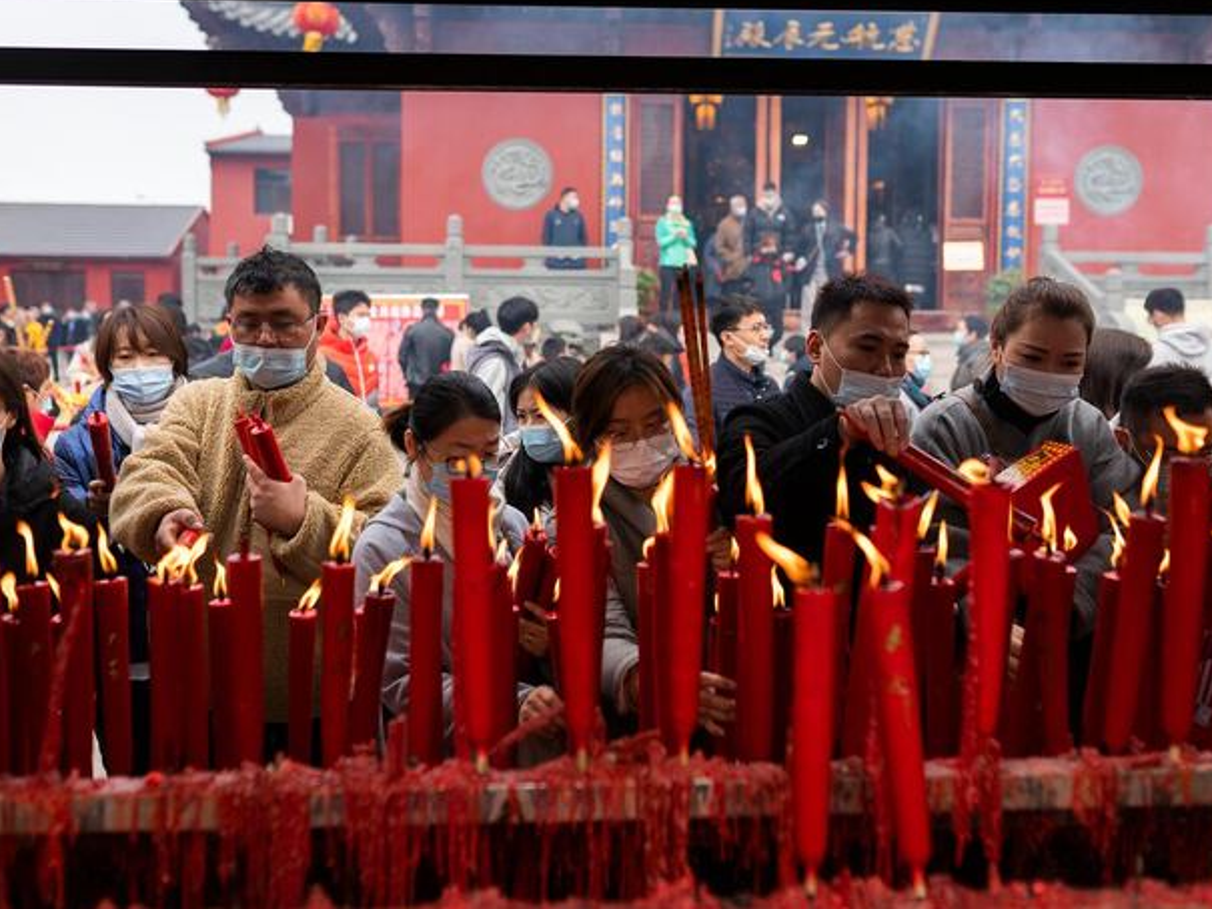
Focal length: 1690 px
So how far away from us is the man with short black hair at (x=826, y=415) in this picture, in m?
2.922 m
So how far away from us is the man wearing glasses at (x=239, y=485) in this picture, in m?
2.978 m
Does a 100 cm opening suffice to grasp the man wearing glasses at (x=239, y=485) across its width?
yes
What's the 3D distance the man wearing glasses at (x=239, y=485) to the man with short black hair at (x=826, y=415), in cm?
103.9 cm
